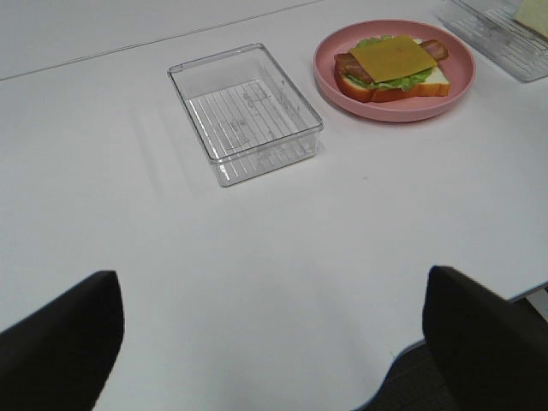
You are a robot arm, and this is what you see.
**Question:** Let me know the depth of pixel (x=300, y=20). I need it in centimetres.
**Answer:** 70.5 cm.

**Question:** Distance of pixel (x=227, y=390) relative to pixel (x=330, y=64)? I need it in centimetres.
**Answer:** ~44.4 cm

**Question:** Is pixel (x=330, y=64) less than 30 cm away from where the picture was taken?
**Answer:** No.

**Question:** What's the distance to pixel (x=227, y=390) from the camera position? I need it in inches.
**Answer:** 13.2 in from the camera.

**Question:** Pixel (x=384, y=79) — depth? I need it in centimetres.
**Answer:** 53.6 cm from the camera.

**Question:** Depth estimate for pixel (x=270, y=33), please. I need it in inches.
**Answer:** Around 26.9 in.

